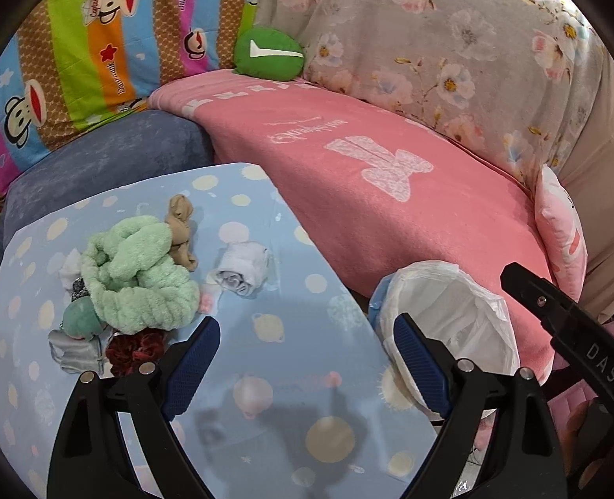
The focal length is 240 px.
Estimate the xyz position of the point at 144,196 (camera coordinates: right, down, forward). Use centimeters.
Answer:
(-29.7, -9.7, 36.3)

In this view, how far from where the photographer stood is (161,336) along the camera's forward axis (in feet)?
0.657

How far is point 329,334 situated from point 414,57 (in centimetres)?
98.8

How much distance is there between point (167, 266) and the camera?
0.230m

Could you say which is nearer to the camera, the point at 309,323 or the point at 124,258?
the point at 124,258

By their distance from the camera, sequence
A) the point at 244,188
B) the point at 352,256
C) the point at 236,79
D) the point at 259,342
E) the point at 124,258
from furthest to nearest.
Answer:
1. the point at 236,79
2. the point at 352,256
3. the point at 244,188
4. the point at 259,342
5. the point at 124,258

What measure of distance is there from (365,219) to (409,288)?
147mm

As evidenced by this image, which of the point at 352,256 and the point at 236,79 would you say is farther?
the point at 236,79

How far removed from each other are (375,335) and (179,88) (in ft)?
3.326

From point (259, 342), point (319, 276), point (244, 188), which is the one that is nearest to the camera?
point (259, 342)

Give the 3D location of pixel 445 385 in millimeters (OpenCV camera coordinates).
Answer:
(50, 49, 67)

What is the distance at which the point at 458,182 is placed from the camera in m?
0.536

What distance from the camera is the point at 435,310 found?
0.400m

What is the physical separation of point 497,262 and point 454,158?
451 millimetres

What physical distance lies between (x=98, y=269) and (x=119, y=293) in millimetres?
51

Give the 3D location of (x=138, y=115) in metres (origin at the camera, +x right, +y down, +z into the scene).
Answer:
(-0.647, -0.516, 0.657)

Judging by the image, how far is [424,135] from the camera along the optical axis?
2.398ft

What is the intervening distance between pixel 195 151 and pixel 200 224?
43.9cm

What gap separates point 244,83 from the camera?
78.7cm

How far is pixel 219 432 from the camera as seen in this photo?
176mm

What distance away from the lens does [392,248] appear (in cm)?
41.9

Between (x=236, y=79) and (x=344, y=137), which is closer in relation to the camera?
(x=344, y=137)

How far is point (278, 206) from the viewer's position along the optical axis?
407 mm
